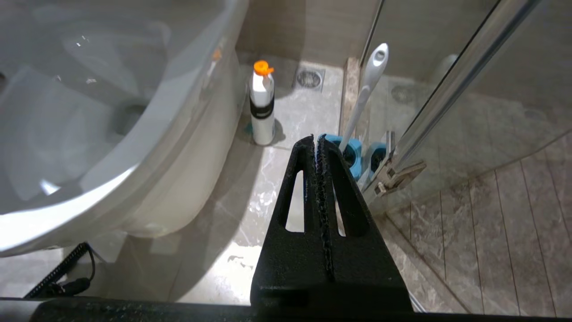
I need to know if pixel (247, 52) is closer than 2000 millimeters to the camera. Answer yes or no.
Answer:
Yes
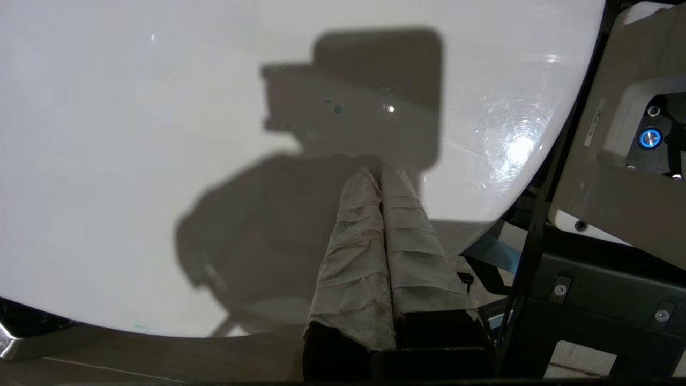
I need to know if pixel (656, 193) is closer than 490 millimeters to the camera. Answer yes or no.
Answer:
Yes
